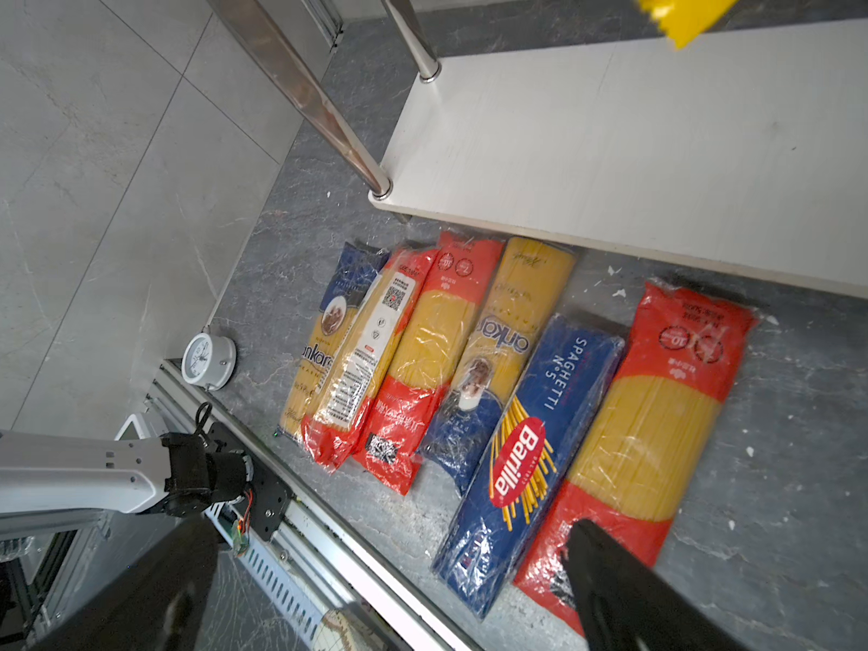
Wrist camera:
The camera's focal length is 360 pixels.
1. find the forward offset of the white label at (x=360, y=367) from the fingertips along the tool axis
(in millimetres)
about 313 millimetres
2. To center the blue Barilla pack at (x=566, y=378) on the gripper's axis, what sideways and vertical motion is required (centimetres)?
right: 16.4 centimetres, down: 10.3 centimetres
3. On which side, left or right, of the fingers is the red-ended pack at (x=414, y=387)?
right
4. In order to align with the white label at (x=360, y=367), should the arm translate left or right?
left
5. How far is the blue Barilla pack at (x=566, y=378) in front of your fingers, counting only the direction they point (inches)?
about 8.4 inches
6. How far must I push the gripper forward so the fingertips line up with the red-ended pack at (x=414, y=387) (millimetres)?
about 280 millimetres
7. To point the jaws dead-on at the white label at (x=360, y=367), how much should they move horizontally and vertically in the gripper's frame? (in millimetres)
left: 32 millimetres, down: 155 millimetres
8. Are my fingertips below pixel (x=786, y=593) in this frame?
no
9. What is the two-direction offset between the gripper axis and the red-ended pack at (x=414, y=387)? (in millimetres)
right: 31 millimetres, down: 159 millimetres
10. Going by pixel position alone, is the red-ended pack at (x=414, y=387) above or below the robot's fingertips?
above
